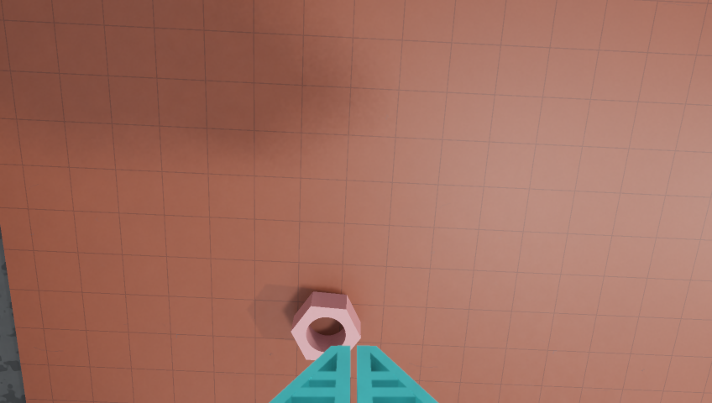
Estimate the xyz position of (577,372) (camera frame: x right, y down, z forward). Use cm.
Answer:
(10.1, 7.8, 27.5)

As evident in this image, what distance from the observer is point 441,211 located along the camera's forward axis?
0.251 metres

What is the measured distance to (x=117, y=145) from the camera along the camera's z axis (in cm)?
24.2

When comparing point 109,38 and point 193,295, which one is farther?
point 193,295

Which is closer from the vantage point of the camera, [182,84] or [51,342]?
[182,84]

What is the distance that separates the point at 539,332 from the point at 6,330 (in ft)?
0.783

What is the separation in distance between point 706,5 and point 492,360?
16.8cm

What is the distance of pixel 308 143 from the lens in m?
0.242

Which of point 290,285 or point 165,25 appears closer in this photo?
point 165,25

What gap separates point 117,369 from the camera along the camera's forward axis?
0.903 ft

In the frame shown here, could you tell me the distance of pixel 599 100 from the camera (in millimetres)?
236

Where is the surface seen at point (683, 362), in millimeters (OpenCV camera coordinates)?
(148, 73, 274)

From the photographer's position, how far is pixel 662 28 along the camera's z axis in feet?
0.748

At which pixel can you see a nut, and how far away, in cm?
[325, 308], 25.0 cm

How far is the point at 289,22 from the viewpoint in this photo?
0.227m

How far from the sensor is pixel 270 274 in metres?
0.260

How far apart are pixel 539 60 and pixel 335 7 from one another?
0.081 metres

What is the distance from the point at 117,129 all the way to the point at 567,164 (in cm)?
18.1
